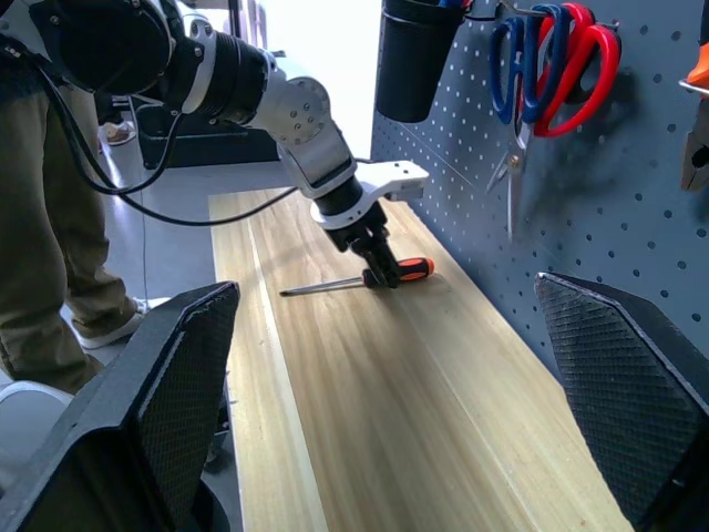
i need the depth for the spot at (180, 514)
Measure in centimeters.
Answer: Looks like 6.7 centimeters.
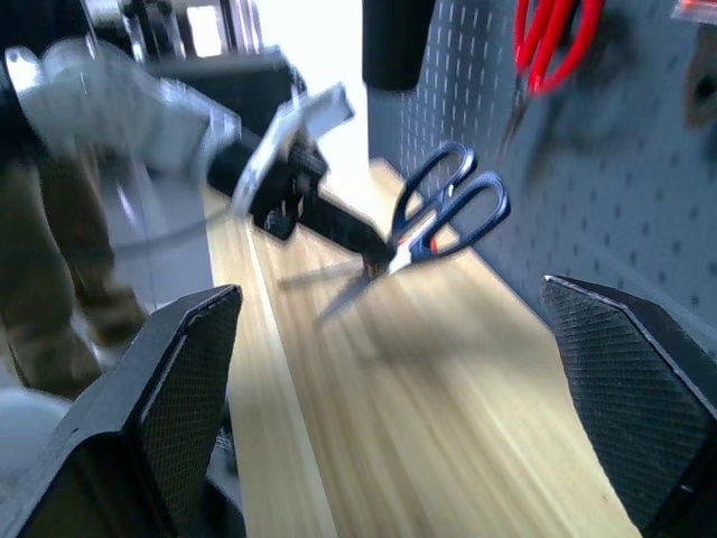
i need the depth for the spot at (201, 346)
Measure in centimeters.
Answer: Looks like 7.7 centimeters.
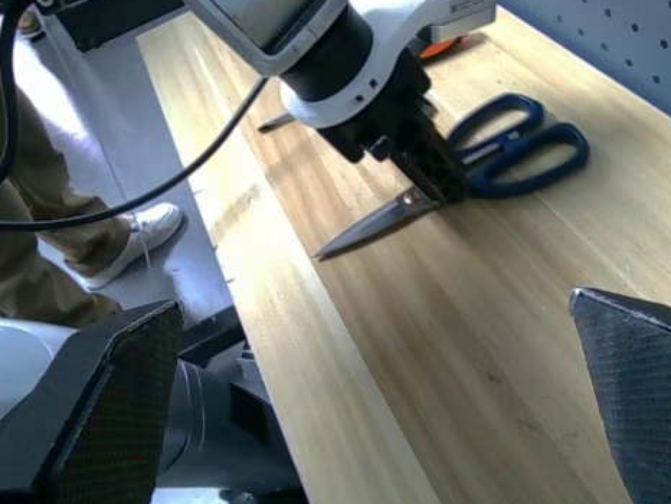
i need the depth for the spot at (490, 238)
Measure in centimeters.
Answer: Looks like 32.9 centimeters.
